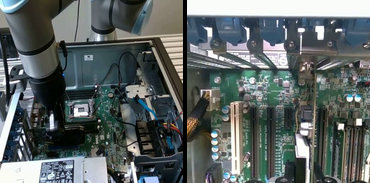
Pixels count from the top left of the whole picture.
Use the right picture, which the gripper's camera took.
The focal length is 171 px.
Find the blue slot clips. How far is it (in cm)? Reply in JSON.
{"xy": [272, 29], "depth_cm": 7.9}
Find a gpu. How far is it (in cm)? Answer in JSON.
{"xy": [305, 127], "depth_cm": 14.8}
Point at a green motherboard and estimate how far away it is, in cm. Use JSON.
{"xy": [277, 83], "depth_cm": 20.2}
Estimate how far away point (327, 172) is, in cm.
21.3
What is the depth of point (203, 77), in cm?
20.1
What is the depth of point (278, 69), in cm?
20.1
